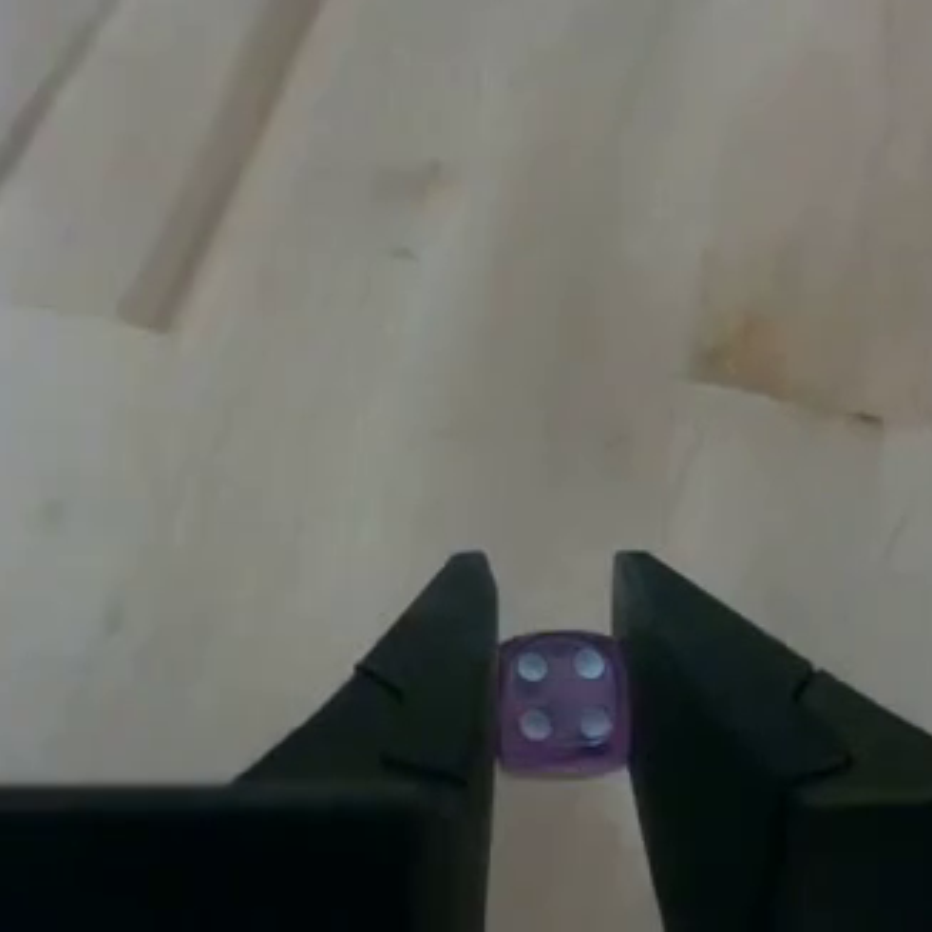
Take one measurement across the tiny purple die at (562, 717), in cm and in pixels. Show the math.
Physical span ≈ 1.4 cm
Edges: (562, 631), (562, 776)
Span in pixels = 776 - 631 = 145 px
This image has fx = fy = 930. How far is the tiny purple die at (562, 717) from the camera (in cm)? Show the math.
Distance = focal length * physical span / span in pixels = 930 * 1.4 / 145 = 9.0 cm
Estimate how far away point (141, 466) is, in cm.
14.7
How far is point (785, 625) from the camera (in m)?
0.138
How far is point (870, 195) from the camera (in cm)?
17.6
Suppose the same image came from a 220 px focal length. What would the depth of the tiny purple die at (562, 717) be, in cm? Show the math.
Distance = focal length * physical span / span in pixels = 220 * 1.4 / 145 = 2.1 cm
